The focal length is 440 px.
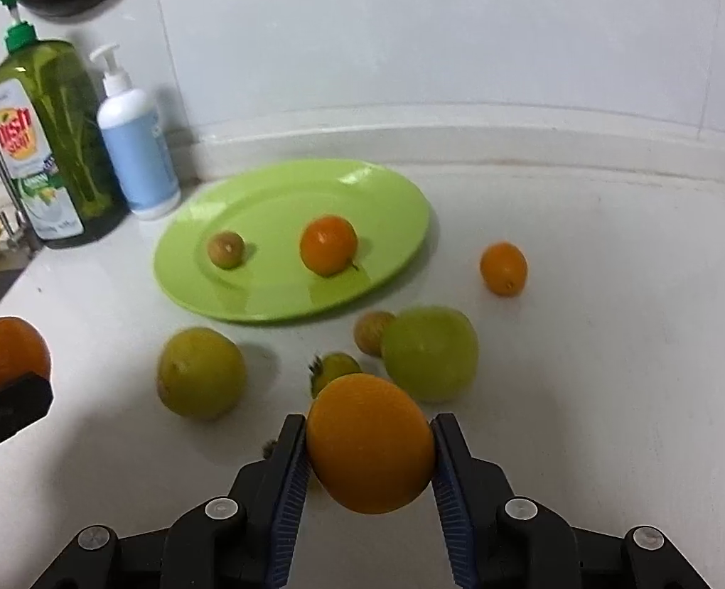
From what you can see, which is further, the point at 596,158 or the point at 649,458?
the point at 596,158

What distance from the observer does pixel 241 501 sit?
0.08m

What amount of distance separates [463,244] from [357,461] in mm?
256

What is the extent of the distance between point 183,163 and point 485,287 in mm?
359

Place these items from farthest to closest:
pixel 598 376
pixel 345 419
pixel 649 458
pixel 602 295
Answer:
1. pixel 602 295
2. pixel 598 376
3. pixel 649 458
4. pixel 345 419

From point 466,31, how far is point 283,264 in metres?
0.28

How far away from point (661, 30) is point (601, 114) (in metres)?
0.12

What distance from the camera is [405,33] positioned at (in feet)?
1.18

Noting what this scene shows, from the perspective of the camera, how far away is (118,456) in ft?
0.69

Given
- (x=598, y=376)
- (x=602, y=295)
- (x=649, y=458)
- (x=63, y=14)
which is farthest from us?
(x=63, y=14)

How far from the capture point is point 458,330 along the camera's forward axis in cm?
20.2

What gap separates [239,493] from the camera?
0.08 meters

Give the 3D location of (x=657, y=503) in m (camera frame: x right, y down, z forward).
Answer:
(0.143, 0.100, 0.159)

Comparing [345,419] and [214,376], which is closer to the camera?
[345,419]

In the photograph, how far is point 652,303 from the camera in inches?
10.21

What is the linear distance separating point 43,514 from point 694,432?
37.2 cm

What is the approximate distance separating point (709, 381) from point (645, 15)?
0.35 metres

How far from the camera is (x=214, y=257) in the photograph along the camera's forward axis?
31.1 centimetres

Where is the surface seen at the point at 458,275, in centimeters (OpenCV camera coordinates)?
(6.6, -1.3, 29.9)

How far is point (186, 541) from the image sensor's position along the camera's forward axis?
6.5 cm

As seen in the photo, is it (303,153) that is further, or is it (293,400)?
(303,153)

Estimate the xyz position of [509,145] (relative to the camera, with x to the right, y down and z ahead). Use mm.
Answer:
(148, -153, 411)

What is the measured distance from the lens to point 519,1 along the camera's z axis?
324 millimetres
